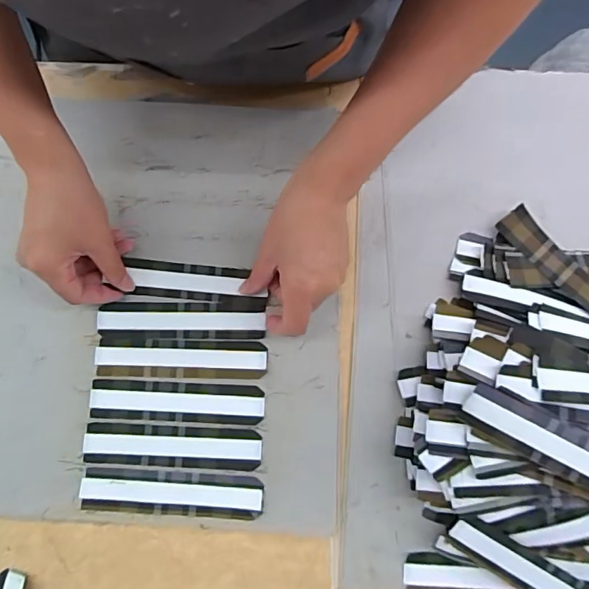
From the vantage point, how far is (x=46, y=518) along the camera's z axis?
37.7 cm

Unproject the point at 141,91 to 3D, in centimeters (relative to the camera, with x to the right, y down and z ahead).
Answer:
(-14.8, -19.7, 46.1)

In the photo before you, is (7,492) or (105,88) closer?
(7,492)

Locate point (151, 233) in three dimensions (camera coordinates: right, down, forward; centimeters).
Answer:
(-13.0, -5.5, 43.6)

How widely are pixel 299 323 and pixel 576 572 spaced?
272 mm

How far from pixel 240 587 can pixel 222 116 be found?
395mm

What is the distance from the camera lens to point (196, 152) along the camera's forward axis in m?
0.450

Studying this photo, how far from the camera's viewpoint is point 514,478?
1.206 feet

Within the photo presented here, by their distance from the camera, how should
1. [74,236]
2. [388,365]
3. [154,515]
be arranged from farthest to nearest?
[388,365] > [154,515] > [74,236]

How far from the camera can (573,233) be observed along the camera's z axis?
46.4 cm

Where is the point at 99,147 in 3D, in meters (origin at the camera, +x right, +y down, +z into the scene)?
(-0.181, -0.136, 0.440)

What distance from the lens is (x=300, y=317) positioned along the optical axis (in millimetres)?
376

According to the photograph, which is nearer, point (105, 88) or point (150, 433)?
point (150, 433)

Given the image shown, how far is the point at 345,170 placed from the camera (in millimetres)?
350

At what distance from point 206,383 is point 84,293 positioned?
0.404ft

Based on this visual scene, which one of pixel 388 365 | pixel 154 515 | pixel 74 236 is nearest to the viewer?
pixel 74 236

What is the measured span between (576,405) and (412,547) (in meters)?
0.162

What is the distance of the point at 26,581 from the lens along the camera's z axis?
37.0 centimetres

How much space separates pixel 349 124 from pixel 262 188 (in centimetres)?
12.9

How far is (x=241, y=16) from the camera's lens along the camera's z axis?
0.260 m

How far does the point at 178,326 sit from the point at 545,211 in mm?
342

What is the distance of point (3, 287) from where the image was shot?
16.09 inches
